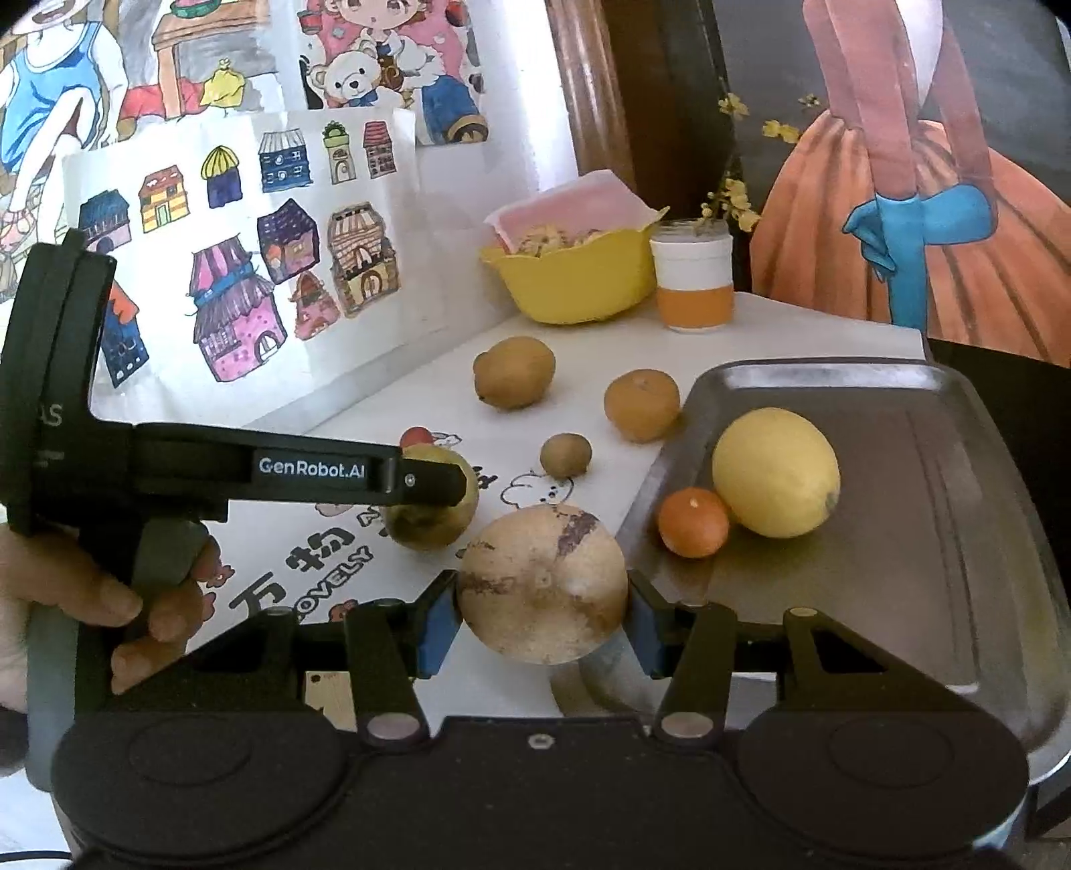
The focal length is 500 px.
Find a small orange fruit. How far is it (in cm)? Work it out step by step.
Pixel: (693, 518)
Edges: (657, 523), (729, 523)
Size in pixels = 729 − 657 = 72 px
True size ≈ 3.2 cm
Depth = focal length × true size ÷ size in pixels = 500 × 3.2 ÷ 72 = 22.2 cm
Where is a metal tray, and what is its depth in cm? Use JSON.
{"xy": [931, 557], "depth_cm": 17.0}
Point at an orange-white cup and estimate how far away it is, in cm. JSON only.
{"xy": [693, 255], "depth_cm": 42.7}
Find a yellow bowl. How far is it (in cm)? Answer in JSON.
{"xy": [596, 279], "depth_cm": 47.8}
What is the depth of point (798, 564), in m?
0.196
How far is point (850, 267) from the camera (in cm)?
62.7
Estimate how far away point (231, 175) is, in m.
0.294
